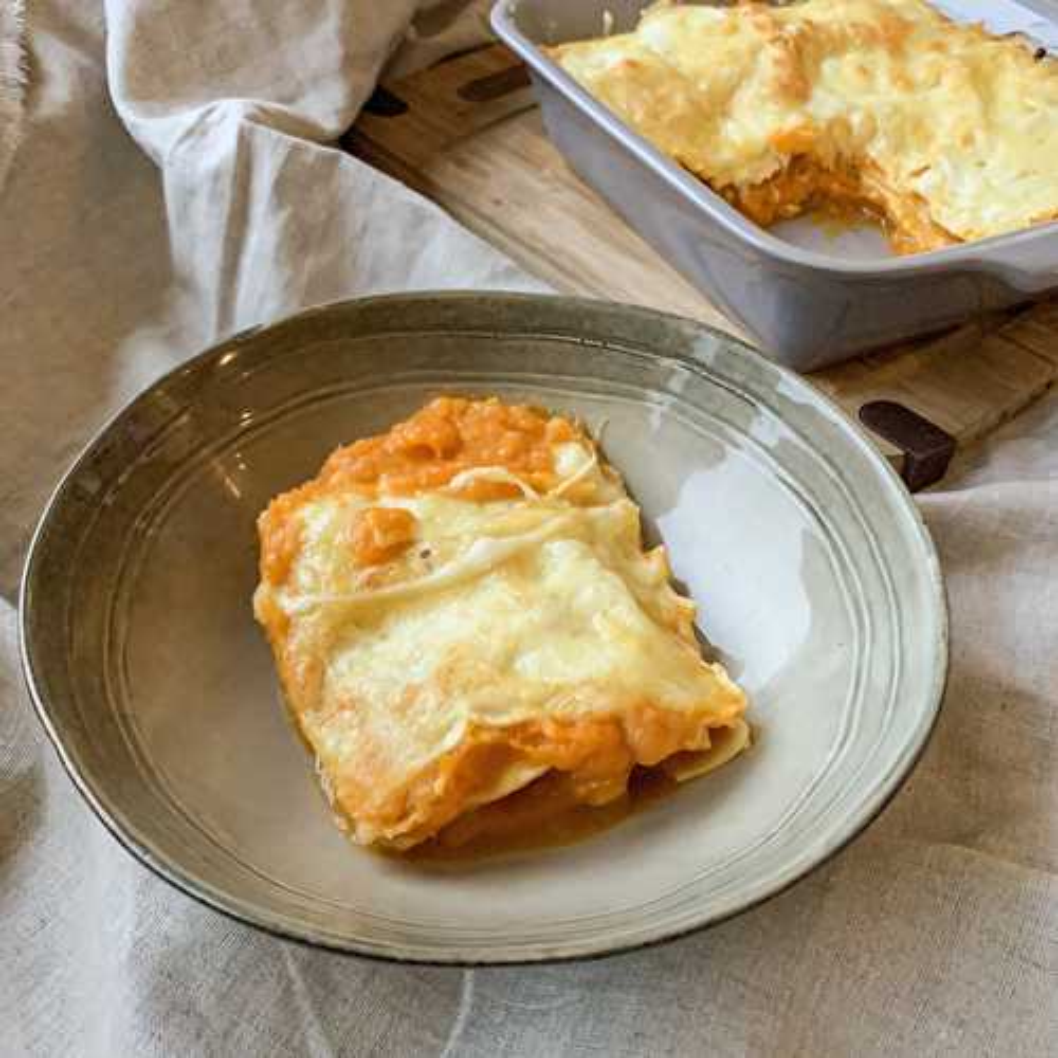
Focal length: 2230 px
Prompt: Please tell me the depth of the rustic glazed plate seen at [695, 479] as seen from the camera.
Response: 64.2 cm.

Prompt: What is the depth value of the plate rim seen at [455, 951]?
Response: 50.7 cm.

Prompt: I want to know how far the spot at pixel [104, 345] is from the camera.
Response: 77.0 cm.

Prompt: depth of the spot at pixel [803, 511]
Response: 61.5 cm.

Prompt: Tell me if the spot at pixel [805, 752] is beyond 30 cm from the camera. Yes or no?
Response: Yes.

